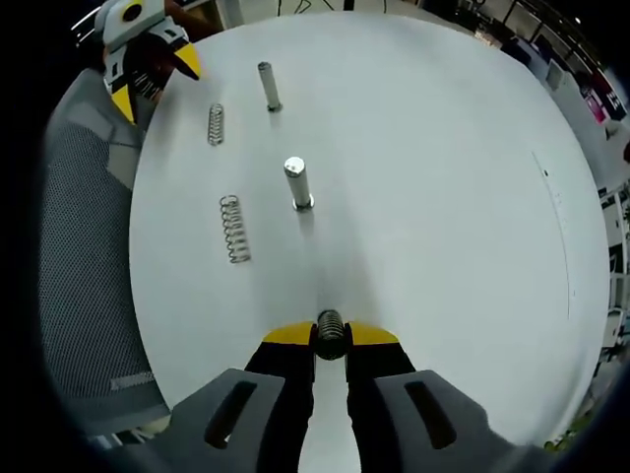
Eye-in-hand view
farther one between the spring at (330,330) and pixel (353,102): Pixel (353,102)
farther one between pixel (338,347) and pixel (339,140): Pixel (339,140)
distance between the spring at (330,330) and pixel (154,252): 17.7 cm
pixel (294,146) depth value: 17.3 cm
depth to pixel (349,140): 17.4 cm
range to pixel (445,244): 15.2 cm
